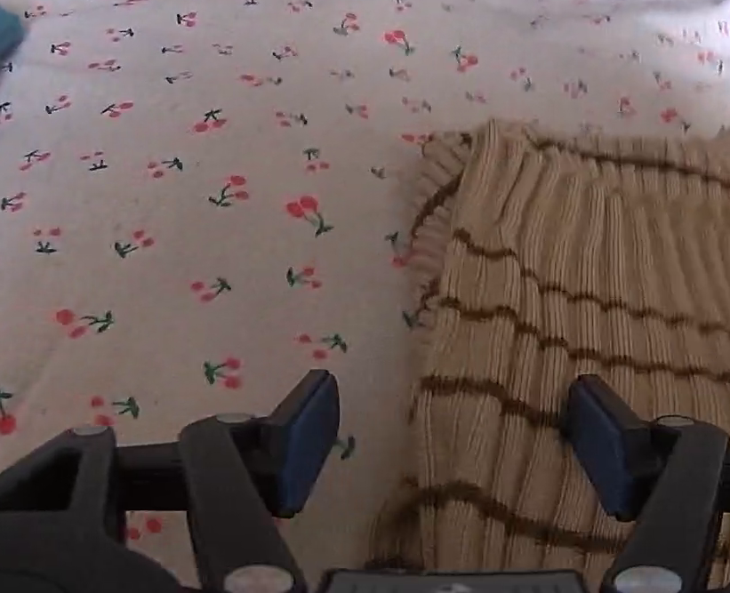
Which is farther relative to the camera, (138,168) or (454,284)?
(138,168)

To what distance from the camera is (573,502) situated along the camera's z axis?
15.7 cm

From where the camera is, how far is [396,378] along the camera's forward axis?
0.646 feet

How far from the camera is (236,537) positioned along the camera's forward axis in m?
0.072

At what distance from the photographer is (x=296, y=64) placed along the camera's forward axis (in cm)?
31.2

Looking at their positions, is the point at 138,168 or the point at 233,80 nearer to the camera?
the point at 138,168

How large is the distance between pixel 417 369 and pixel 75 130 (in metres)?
0.178

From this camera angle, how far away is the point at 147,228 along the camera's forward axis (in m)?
0.222

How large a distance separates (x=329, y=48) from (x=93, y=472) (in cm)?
28.7

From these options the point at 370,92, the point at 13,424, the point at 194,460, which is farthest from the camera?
the point at 370,92

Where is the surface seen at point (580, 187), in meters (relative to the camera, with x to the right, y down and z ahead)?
(0.087, -0.044, 0.256)

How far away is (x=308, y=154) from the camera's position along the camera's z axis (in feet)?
0.856

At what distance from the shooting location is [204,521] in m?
0.075

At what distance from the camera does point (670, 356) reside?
20.0 cm

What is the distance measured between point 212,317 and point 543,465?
106 mm

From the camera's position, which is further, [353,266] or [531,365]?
[353,266]

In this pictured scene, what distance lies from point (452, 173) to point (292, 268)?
0.077 m

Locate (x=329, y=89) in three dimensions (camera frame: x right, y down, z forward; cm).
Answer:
(-1.8, -9.6, 30.1)

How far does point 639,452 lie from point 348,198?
6.68 inches

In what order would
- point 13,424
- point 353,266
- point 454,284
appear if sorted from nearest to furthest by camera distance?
point 13,424 < point 454,284 < point 353,266

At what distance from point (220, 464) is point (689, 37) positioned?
1.378ft

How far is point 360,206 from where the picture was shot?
9.72 inches

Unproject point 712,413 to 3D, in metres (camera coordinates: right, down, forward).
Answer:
(0.106, 0.039, 0.184)
